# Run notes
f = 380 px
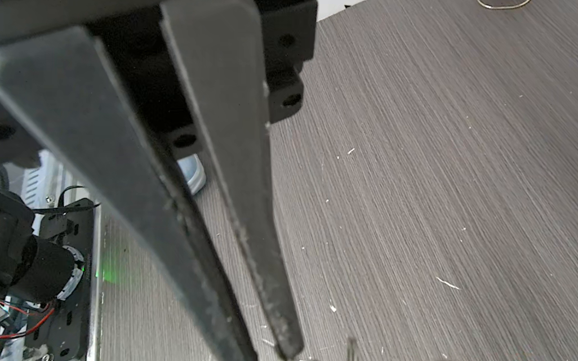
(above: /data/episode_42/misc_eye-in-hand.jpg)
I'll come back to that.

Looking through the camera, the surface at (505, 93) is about 419 mm away.
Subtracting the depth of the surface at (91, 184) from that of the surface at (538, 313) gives 223 mm.
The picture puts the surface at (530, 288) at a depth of 318 mm.
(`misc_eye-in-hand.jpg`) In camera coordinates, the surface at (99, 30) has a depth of 88 mm.
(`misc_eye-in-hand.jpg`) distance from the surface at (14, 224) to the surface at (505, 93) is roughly 543 mm
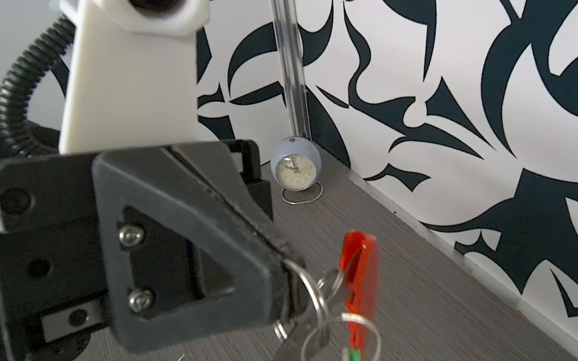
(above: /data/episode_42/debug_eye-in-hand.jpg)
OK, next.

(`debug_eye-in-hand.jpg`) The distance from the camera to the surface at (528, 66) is 366 mm.
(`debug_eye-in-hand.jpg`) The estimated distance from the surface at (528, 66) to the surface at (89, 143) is 404 mm.
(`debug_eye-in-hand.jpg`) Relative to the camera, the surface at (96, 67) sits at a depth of 145 mm.
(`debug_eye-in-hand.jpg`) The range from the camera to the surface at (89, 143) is 152 mm.
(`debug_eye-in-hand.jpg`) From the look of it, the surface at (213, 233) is 110 mm from the camera.
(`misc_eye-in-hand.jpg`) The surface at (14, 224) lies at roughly 429 mm from the camera.
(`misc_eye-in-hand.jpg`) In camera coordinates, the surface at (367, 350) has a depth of 351 mm.
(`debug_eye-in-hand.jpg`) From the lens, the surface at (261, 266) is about 97 mm away.
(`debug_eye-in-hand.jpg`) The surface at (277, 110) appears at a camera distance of 827 mm.
